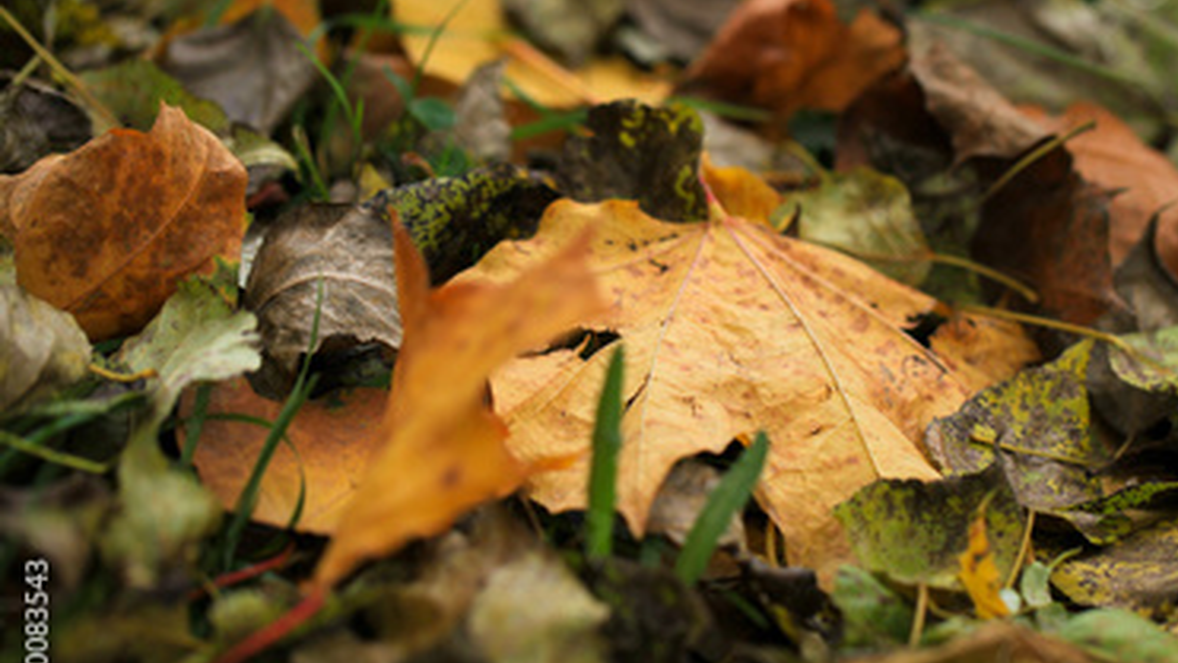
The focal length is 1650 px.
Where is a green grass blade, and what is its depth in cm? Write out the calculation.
Location: (604, 464)
Endpoints: (595, 556), (620, 347)
Span in pixels = √((620 − 595)² + (556 − 347)²) = 210 px
True span ≈ 4.3 cm
Depth = focal length × true span / span in pixels = 1650 × 4.3 / 210 = 33.8 cm
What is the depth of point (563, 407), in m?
0.374
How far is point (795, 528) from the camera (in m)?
0.366
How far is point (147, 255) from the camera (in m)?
0.374
